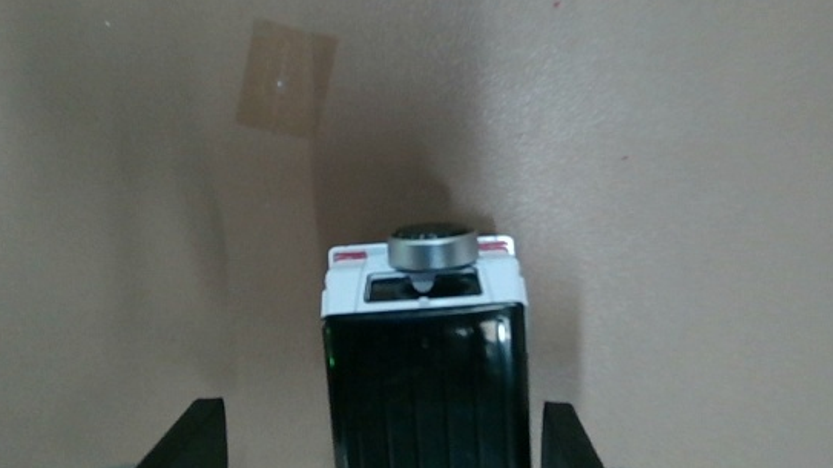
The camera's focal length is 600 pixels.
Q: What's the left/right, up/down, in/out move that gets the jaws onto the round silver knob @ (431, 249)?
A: Right 1.1 cm / up 5.3 cm / back 2.5 cm.
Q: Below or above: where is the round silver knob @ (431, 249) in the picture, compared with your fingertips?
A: Above.
